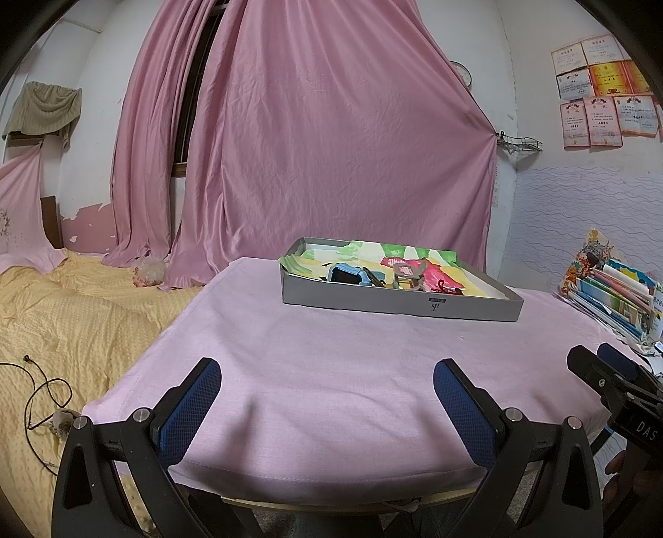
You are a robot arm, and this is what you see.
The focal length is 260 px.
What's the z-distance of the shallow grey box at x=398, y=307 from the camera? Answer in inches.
Looks like 11.4 inches.

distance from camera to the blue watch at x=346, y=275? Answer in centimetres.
Maybe 29.9 centimetres.

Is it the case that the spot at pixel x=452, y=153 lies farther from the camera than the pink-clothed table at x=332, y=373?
Yes.

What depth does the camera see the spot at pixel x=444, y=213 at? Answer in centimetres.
Estimated at 113.6 centimetres.

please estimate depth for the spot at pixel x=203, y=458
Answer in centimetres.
Roughly 10.0 centimetres from the viewpoint.

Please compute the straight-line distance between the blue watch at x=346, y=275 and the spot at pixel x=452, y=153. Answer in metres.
The distance is about 1.179 metres.

